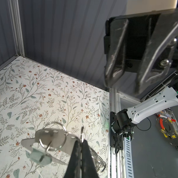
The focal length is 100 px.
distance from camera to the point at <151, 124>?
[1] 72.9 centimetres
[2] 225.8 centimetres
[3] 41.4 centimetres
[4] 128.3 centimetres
1
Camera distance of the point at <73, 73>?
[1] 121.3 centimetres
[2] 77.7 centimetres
2
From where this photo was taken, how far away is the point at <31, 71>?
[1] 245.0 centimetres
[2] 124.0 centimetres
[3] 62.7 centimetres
3
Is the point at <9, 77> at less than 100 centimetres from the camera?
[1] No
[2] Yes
2
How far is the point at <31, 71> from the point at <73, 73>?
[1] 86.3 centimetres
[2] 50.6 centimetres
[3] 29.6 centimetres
3
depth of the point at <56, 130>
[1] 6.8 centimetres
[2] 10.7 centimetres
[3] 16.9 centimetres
2
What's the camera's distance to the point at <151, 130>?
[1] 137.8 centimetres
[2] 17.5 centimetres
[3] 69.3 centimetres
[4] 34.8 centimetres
3
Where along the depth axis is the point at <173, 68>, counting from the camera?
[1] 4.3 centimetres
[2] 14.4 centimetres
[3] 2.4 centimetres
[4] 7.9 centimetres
2
